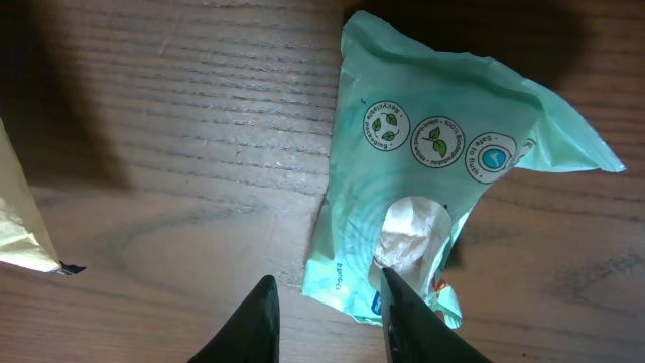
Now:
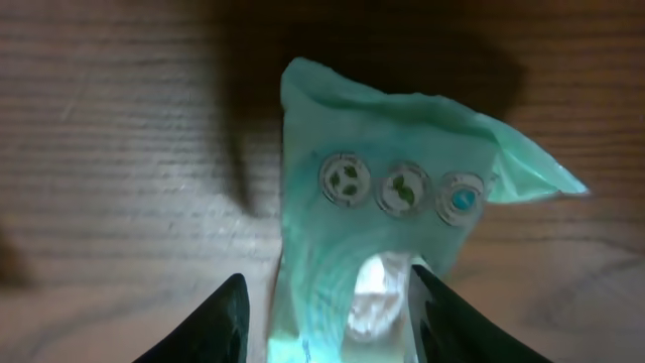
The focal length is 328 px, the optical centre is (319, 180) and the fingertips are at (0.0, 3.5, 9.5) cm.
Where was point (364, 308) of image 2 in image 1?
[392, 244]
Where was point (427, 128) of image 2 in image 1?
[472, 88]
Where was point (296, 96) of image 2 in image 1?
[353, 47]
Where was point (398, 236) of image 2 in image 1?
[427, 183]
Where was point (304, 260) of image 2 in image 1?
[344, 195]
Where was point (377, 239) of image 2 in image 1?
[407, 183]
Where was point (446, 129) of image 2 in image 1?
[492, 91]
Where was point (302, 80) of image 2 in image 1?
[360, 33]
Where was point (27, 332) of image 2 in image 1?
[123, 225]
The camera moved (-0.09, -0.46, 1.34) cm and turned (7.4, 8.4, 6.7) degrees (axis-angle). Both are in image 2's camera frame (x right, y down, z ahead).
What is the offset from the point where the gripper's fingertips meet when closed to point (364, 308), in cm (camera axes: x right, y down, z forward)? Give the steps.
Same point in image 1: (392, 244)
Lens distortion: small
Corrected for the turn = (392, 244) rotated by (-7.4, -8.4, -6.7) degrees = (354, 281)
Parallax in y = 281 - 308 = -27 px
Pixels from centre = 281 - 180 = 101 px
Depth = (focal length * move down - pixels from centre * move ahead) / parallax = (328 * (-0.46) - 101 * 1.34) / (-27) = (-150.88 - 135.34) / (-27) = -286.22 / (-27) = 10.6 cm
Right of the camera = (x - centre x) * depth / focal length = (364 - 319) * 10.6 / 328 = 1.5 cm
Down from the camera = (y - centre y) * depth / focal length = (308 - 180) * 10.6 / 328 = 4.1 cm
From the fingertips = (right, down, depth) - fingertips = (1.5, 4.1, 10.6) - (0.0, 3.5, 9.5) = (1.5, 0.6, 1.1) cm
Is that point where the fingertips would close? maybe
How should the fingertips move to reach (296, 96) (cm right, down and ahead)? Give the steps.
Same point in image 1: (353, 47)
Lens distortion: small
Corrected for the turn = (353, 47) rotated by (-7.4, -8.4, -6.7) degrees = (292, 94)
Parallax in x = 292 - 296 = -4 px, too small to triangulate
Depth by eye: about 8.9 cm
Right of the camera = (x - centre x) * depth / focal length = (296 - 319) * 8.9 / 328 = -0.6 cm
Down from the camera = (y - centre y) * depth / focal length = (96 - 180) * 8.9 / 328 = -2.3 cm
From the fingertips = (right, down, depth) - fingertips = (-0.6, -2.3, 8.9) - (0.0, 3.5, 9.5) = (-0.6, -5.8, -0.6) cm
Is that point where the fingertips would close? no
